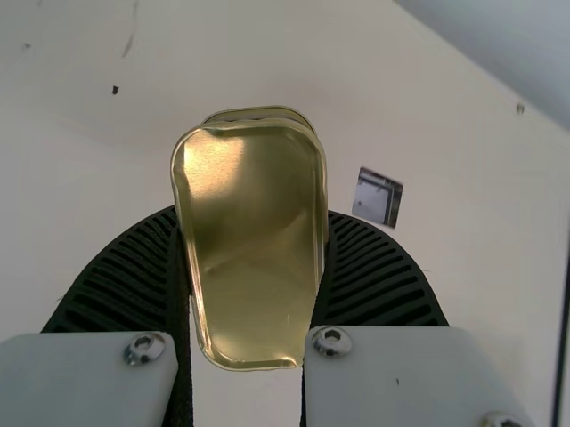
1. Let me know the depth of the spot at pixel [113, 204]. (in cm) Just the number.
25.4
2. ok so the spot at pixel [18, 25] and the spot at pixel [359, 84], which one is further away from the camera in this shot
spot at pixel [359, 84]
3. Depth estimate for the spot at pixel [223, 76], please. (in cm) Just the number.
29.7
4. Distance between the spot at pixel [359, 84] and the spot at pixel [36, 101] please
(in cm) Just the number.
28.6
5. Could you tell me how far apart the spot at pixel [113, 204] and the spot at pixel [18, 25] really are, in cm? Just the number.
13.3
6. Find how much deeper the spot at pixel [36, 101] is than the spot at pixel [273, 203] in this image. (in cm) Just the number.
12.3
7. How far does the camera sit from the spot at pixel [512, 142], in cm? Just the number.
49.2
